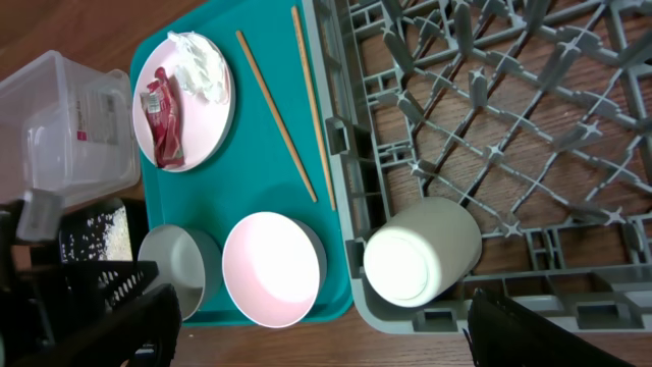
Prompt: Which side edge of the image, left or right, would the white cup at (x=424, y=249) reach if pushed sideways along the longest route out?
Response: Left

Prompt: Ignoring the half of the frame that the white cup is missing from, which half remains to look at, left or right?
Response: Right

